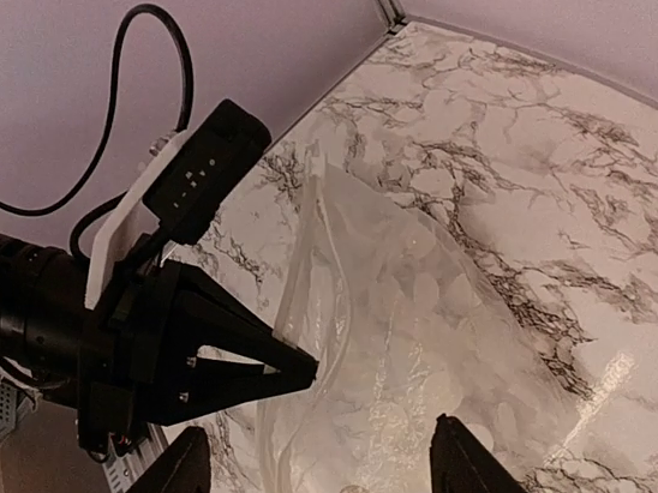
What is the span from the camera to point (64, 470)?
1.687 feet

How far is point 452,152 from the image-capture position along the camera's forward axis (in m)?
0.473

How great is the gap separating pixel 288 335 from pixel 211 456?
0.562ft

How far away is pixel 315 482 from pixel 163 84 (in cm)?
55.8

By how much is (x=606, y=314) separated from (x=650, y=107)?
264mm

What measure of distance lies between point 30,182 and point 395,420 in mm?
580

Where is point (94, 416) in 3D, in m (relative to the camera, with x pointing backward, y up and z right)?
(-0.130, -0.065, -0.087)

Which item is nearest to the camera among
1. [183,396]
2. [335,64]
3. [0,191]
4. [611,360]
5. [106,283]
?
[106,283]

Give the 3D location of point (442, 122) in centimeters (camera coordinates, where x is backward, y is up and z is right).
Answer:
(-50.1, 15.7, 14.6)

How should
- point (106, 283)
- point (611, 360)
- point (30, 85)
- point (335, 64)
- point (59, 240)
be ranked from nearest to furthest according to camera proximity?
point (106, 283) < point (611, 360) < point (30, 85) < point (59, 240) < point (335, 64)

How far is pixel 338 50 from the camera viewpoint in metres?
0.690

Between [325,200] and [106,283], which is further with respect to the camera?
[325,200]

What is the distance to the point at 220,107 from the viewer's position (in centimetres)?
13.2

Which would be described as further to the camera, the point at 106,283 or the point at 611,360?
the point at 611,360

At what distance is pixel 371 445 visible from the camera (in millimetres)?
357

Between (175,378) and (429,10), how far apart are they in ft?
2.276

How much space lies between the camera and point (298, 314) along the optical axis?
465 millimetres

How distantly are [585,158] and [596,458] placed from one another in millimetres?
301

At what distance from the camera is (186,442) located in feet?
0.272

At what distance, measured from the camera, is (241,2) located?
1.796 ft

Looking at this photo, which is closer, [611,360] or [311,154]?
[611,360]

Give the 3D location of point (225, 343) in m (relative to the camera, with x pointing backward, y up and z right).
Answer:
(-0.167, -0.041, -0.043)

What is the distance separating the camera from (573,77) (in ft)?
1.438
